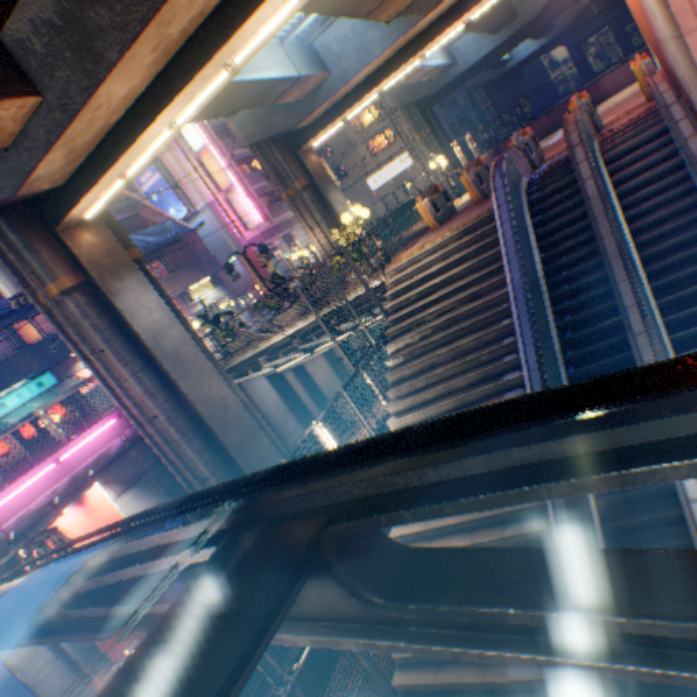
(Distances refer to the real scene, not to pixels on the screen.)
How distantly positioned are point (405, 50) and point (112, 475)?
2035 centimetres

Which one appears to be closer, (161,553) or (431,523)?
(161,553)

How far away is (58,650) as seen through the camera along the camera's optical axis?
545 inches

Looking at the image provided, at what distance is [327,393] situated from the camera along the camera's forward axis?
24942 mm

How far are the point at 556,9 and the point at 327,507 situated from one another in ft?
150

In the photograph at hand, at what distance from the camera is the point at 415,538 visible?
435 inches

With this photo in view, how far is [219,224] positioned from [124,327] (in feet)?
84.4

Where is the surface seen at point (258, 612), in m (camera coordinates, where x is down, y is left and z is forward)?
(0.99, 0.32, 2.07)

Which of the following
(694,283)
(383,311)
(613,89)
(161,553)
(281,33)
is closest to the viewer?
(161,553)

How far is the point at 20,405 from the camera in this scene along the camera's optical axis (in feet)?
88.0

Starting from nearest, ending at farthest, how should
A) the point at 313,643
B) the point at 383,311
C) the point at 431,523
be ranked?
the point at 313,643 → the point at 431,523 → the point at 383,311

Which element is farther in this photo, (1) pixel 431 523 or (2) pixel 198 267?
(2) pixel 198 267

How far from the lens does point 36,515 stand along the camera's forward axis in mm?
15662

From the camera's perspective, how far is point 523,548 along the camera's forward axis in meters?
2.01

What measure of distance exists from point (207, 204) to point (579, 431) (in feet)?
139

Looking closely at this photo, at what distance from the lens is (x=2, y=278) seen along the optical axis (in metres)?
19.4

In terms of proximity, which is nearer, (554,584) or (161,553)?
(554,584)

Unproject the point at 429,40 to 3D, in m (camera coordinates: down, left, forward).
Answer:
(-13.29, -3.58, 21.85)

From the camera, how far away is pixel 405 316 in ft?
45.8

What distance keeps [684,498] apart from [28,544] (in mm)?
12037

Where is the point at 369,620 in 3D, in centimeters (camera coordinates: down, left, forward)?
(116, -10, 231)

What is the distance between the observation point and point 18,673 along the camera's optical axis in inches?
546

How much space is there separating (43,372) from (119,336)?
552 inches
